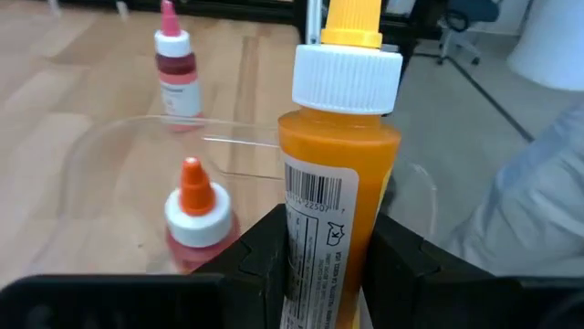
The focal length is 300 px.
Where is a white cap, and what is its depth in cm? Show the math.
Location: (345, 76)
Opposite edges: (294, 74), (398, 85)
Size in the image = sqrt((398 - 294)^2 + (85 - 74)^2) = 105 px
True size: about 2.6 cm
Depth = focal length * true size / size in the image = 300 * 2.6 / 105 = 7.4 cm
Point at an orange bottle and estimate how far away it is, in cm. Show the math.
Location: (339, 145)
Opposite edges: (285, 162), (391, 165)
Size in the image = sqrt((391 - 285)^2 + (165 - 162)^2) = 106 px
True size: about 2.7 cm
Depth = focal length * true size / size in the image = 300 * 2.7 / 106 = 7.6 cm
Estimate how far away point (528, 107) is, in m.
2.227
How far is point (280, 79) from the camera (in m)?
0.415
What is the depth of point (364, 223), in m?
0.080
